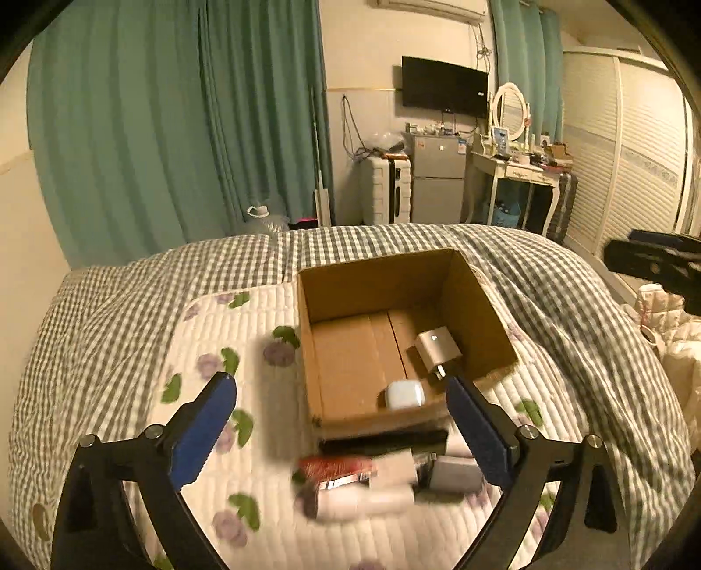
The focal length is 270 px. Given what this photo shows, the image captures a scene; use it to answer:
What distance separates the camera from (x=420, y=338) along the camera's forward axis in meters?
0.352

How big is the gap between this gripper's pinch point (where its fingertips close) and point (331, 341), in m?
0.255

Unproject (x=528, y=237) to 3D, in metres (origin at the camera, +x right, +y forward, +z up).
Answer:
(0.440, 0.506, 0.145)

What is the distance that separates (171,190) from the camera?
1.216 m

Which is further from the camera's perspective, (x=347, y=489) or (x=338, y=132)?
(x=338, y=132)

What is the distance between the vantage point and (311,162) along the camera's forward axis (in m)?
1.954

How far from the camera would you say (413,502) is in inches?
8.47

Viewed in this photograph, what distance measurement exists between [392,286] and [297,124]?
1973 mm

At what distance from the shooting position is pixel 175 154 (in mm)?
1211

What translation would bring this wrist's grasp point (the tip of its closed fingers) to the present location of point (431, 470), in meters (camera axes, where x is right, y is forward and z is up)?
(0.099, 0.108, -0.151)

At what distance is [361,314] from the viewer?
0.411m

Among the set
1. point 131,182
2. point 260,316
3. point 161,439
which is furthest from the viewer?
point 131,182

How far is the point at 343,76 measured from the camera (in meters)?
1.498

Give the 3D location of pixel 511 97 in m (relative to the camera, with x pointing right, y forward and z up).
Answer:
(1.433, 1.416, 1.686)

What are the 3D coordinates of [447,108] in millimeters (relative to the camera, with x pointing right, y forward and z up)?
(835, 1585, 1490)

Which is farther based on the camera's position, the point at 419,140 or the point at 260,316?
the point at 419,140

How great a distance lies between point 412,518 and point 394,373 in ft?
0.635

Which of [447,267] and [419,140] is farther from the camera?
[419,140]

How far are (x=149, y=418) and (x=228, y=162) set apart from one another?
7.044ft

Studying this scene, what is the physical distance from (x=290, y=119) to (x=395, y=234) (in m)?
1.786

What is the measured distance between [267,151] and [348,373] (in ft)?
6.767

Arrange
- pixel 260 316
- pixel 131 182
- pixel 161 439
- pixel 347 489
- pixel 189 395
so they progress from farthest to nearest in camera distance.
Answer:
pixel 131 182 > pixel 260 316 > pixel 189 395 > pixel 347 489 > pixel 161 439

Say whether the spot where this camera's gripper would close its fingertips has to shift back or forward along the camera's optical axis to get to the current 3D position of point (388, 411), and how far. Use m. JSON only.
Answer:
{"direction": "forward", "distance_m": 0.085}

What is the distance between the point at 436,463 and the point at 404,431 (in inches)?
2.19

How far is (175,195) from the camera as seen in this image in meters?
1.268

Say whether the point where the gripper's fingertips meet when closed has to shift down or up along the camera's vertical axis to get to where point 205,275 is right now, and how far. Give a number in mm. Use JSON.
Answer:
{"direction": "up", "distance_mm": 83}

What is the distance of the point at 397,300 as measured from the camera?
40.0 centimetres
